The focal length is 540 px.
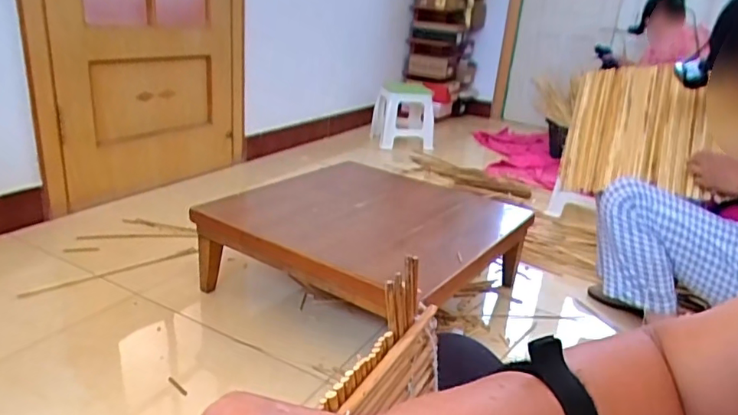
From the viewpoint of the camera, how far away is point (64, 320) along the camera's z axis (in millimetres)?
1300

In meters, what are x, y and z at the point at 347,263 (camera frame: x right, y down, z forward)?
(-0.052, 0.135, 1.300)

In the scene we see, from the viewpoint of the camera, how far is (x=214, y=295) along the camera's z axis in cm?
138.8

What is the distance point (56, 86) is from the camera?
1.48 m

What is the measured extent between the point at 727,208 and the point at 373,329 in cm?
86.2

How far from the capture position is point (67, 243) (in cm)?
152.4

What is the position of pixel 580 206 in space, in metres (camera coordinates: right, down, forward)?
(0.896, -0.005, 2.300)

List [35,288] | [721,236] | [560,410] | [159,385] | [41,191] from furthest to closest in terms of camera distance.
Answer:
[41,191]
[35,288]
[721,236]
[159,385]
[560,410]

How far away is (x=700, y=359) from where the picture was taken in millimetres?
300

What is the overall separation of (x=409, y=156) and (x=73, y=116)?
1695 millimetres

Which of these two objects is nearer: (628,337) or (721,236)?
(628,337)

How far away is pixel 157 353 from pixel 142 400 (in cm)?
10.4

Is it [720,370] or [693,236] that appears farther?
[693,236]

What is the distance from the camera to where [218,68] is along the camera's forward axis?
69.33 inches

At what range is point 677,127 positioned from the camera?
52.79 inches

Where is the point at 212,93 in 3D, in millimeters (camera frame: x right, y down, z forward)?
(-537, -390, 1864)

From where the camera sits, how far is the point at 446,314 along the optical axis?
1388 millimetres

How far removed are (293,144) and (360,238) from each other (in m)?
1.47

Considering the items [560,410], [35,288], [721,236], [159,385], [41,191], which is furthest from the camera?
[41,191]

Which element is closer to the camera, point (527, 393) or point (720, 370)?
point (527, 393)

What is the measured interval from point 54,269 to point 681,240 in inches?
61.85

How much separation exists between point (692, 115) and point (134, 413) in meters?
1.43

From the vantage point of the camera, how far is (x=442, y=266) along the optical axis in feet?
4.12
